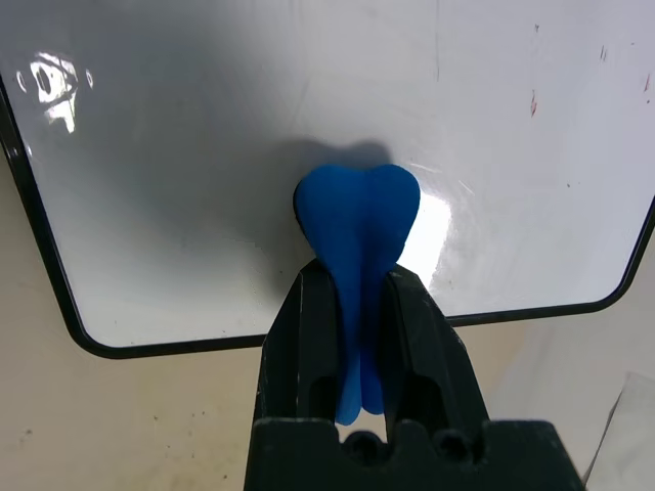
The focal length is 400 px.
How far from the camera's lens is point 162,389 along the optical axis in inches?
5.96

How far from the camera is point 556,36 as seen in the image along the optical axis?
0.372ft

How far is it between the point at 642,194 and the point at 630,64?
0.05 m

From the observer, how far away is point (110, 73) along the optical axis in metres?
0.10

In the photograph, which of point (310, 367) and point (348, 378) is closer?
point (310, 367)

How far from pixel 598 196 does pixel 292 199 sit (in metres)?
0.11

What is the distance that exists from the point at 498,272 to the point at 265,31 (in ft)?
0.36

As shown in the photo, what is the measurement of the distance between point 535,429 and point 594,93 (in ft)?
0.35

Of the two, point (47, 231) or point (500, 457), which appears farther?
point (47, 231)

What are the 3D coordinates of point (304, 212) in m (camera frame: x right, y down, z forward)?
(-0.004, -0.009, 0.107)

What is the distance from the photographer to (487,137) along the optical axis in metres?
0.12

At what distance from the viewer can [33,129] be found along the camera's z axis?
0.10 metres

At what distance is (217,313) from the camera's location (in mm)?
134

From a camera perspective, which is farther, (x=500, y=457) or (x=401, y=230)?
(x=401, y=230)

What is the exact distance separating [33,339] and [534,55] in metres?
0.17

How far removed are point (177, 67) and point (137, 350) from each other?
0.09 meters

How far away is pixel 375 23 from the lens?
10.5 centimetres

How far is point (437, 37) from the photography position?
4.28 inches

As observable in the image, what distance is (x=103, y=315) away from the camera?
128 millimetres

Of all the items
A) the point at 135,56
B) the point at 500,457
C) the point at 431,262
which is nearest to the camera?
the point at 500,457

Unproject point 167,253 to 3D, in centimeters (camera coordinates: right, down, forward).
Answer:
(-4.7, 0.2, 12.2)

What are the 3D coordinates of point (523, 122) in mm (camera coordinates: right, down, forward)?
(62, -38, 122)

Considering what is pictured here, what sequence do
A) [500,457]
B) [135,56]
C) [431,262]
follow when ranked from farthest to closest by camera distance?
[431,262], [135,56], [500,457]
